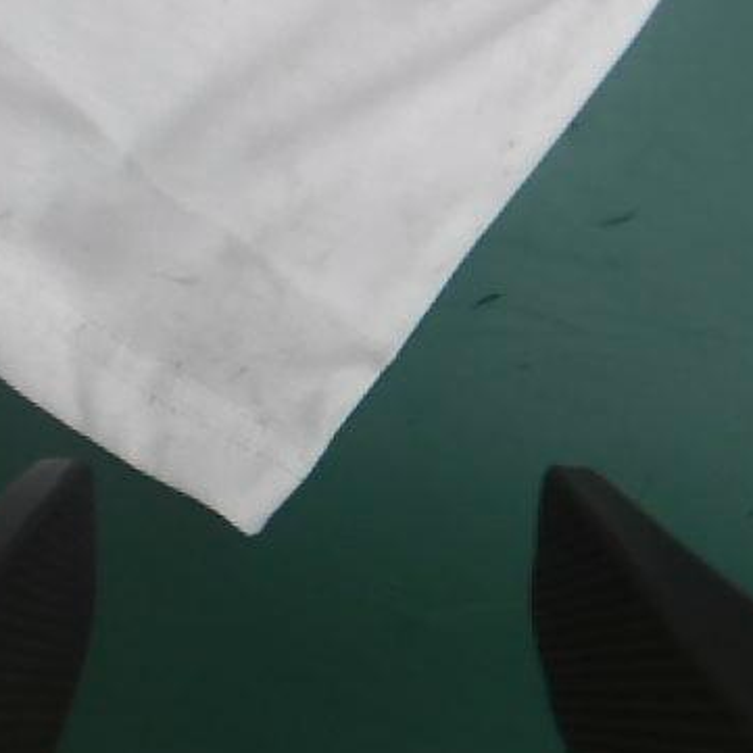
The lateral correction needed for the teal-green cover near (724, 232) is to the right.
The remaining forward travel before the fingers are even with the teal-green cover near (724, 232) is 4.1 inches.
